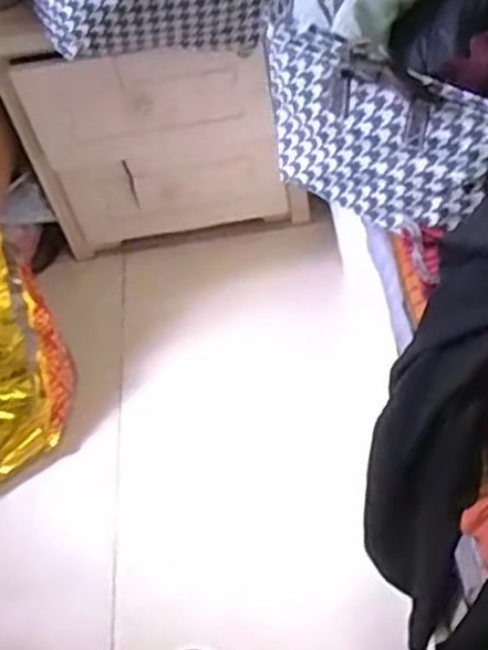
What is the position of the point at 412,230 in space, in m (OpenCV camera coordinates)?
(0.165, -0.093, 0.777)

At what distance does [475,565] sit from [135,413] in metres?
0.849

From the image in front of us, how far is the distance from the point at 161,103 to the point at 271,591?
2.581ft

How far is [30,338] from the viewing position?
4.432 feet

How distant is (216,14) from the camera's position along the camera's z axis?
1105 mm

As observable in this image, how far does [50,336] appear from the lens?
4.443 feet

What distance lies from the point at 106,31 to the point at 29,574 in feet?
2.613

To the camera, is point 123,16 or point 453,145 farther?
point 123,16

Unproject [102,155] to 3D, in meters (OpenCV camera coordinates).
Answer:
(-0.233, -0.286, 1.382)

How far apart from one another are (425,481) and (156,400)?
0.793 m

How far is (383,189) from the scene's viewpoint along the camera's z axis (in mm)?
796

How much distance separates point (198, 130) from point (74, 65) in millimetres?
242

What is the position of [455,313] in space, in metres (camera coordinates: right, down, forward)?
(0.173, -0.010, 0.649)

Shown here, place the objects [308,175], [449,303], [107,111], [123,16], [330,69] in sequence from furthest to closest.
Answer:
[107,111] > [123,16] > [308,175] > [330,69] > [449,303]

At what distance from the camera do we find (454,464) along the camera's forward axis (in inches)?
25.85

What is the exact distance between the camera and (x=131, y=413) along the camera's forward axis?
1399 mm

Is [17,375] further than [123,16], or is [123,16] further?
[17,375]

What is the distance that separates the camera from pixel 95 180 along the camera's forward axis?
143.5 cm

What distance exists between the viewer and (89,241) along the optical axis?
155.5 cm

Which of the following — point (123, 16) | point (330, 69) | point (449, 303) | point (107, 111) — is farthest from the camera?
point (107, 111)

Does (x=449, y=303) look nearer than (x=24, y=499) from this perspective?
Yes

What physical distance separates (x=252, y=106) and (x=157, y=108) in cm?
15.9

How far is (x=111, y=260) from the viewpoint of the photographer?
1.585 metres
